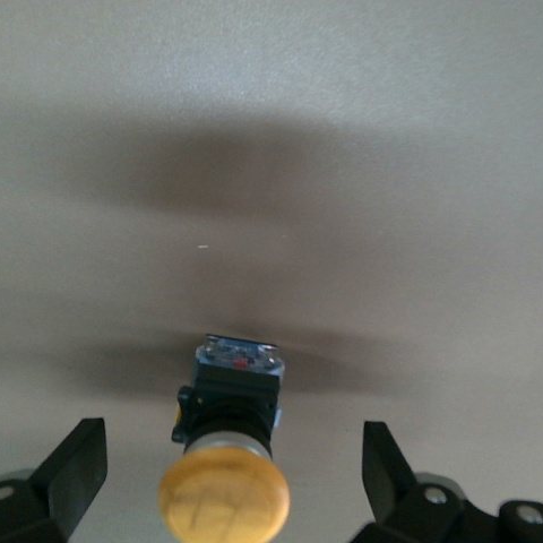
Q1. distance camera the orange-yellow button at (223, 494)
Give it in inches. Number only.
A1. 4.8

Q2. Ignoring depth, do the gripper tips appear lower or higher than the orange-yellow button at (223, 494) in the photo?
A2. higher

